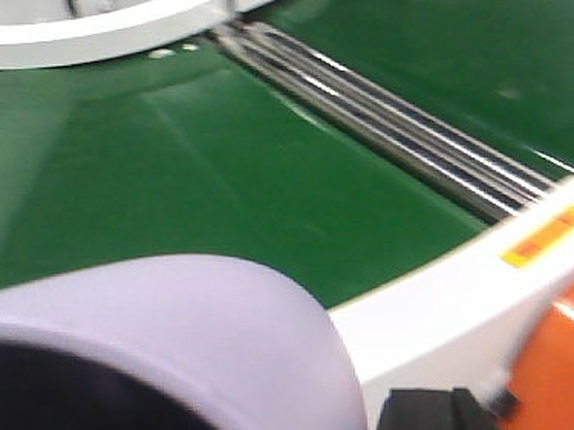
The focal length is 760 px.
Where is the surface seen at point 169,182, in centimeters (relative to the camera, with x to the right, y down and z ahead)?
(-10.4, -2.8, 68.8)

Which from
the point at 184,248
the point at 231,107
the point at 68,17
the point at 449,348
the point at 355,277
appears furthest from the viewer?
the point at 68,17

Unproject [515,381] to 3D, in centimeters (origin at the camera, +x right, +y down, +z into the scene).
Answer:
(16.1, 11.8, 52.1)

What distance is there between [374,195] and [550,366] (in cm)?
21.6

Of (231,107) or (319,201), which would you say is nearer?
(319,201)

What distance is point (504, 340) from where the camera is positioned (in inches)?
19.95

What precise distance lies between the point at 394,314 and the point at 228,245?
180 millimetres

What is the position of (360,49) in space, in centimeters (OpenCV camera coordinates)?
(8.1, -18.2, 83.7)

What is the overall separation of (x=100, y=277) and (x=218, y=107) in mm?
677

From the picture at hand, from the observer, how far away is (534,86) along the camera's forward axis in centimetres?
74.3

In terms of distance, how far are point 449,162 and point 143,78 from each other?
13.89 inches

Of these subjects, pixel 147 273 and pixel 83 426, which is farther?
pixel 83 426

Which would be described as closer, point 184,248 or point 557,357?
point 557,357

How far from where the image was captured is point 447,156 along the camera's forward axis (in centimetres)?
67.5

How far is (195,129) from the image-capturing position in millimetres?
749

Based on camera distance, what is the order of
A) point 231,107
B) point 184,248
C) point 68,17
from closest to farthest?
1. point 184,248
2. point 231,107
3. point 68,17

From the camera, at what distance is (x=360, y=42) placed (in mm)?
848

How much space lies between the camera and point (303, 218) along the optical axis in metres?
0.633

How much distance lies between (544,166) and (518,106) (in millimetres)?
92

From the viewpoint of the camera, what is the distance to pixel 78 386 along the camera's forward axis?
146 mm

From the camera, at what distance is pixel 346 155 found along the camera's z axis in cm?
69.1

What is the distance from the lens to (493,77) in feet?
2.504

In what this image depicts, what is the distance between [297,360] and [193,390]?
3.1cm
